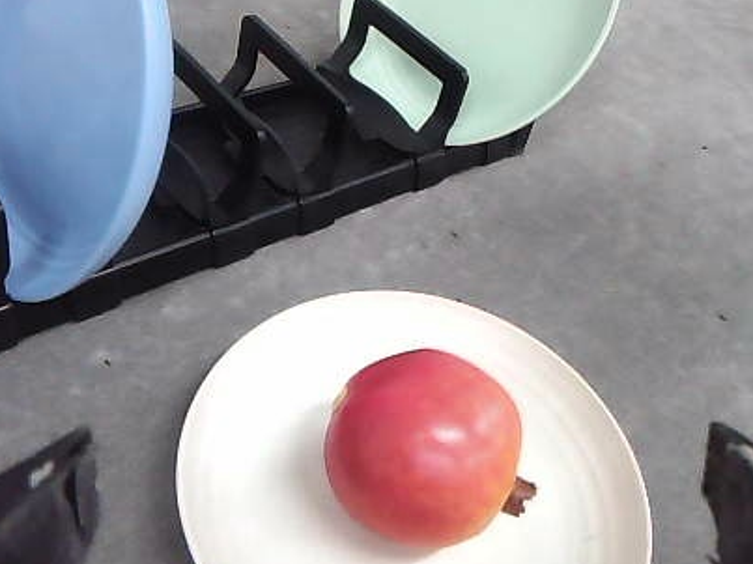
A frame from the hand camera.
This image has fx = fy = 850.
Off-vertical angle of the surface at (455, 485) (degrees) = 36
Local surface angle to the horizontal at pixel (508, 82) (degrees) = 49
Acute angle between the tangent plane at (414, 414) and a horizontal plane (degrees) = 16
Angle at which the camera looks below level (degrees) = 45
